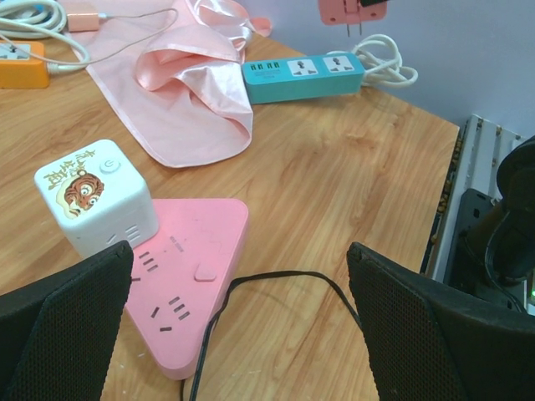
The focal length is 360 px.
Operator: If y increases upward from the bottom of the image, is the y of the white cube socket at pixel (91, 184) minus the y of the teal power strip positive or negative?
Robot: negative
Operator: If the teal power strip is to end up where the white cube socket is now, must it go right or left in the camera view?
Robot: left
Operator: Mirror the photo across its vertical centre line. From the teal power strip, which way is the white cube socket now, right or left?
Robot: right
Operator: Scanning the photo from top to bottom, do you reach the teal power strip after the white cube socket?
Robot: no
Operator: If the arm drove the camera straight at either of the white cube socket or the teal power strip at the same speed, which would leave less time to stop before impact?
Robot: the white cube socket
